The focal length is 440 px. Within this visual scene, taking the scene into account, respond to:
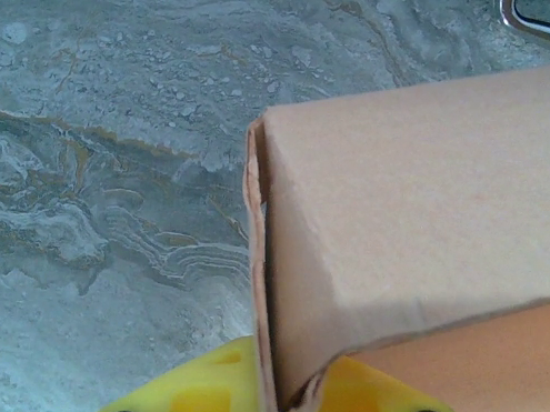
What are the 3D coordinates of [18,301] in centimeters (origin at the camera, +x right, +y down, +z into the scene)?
(-10.1, 3.8, 16.9)

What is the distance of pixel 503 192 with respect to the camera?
79 mm

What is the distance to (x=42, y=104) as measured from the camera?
181mm

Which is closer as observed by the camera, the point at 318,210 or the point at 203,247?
the point at 318,210

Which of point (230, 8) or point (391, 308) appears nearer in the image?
point (391, 308)

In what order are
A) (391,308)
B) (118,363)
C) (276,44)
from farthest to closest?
(276,44) → (118,363) → (391,308)

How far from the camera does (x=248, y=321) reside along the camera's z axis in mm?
176

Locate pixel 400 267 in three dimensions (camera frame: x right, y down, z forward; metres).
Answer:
(0.020, 0.010, 0.070)

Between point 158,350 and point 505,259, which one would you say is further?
point 158,350

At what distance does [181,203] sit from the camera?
0.594ft

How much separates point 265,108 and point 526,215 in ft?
0.431

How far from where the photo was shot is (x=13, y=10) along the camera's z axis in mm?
186

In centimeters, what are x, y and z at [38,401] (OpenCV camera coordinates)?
(-9.1, 7.5, 16.4)

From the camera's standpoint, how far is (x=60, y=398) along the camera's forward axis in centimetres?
16.5

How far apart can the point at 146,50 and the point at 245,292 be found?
113 millimetres

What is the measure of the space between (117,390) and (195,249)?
0.204 ft

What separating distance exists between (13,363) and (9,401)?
0.55 inches

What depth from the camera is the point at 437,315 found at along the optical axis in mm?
65

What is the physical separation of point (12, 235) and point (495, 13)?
0.785 ft

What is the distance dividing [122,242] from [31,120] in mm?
65

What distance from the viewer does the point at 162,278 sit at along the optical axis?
6.92 inches

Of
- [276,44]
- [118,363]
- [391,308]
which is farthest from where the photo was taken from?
[276,44]

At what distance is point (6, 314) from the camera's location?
0.168 meters
